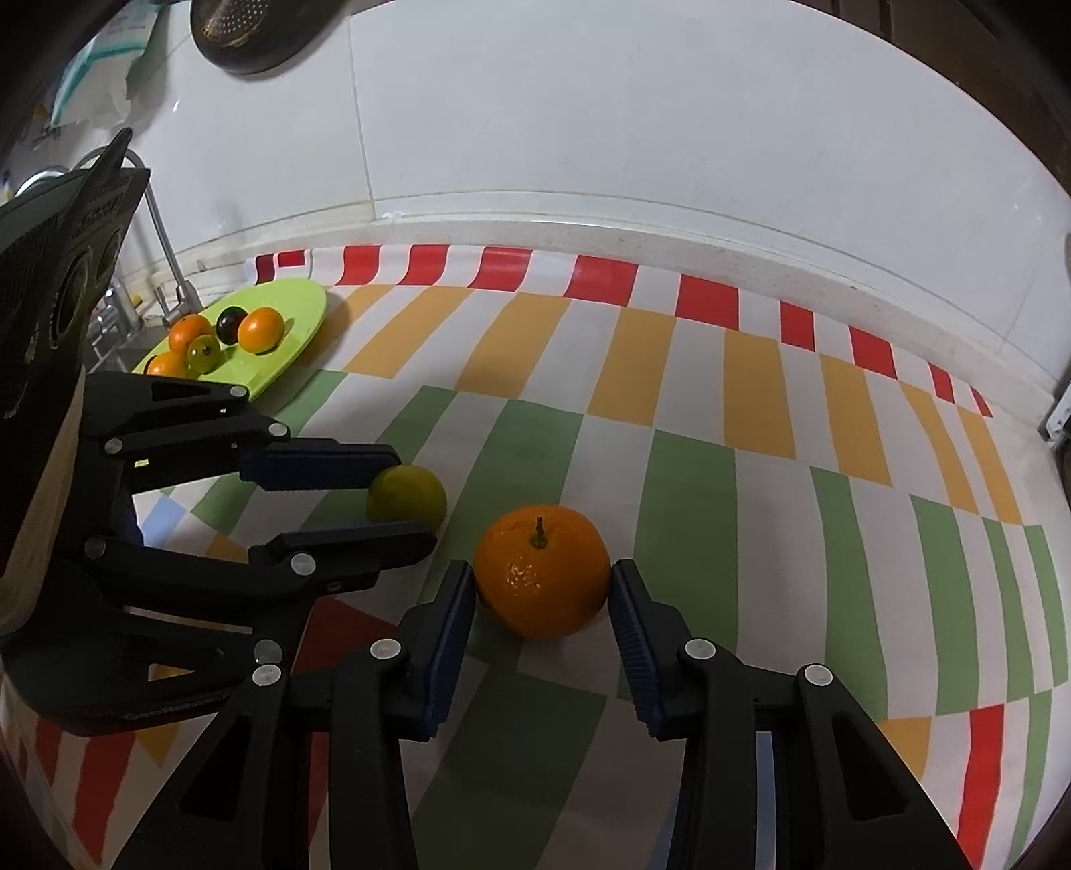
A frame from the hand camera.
right or left: where does the dark round fruit @ [228, 321] have to go to get to the small orange @ [541, 563]? Answer: right
Considering only the vertical axis of the image, is the dark round fruit @ [228, 321] down or up from the small orange @ [541, 563]? Answer: up
So to get the dark round fruit @ [228, 321] to the small orange @ [541, 563], are we moving it closer to the camera or farther from the camera? Answer: closer
Is the small orange @ [541, 563] narrow enough relative to a 2 centimetres gripper opening? Reply YES or NO. Answer: NO
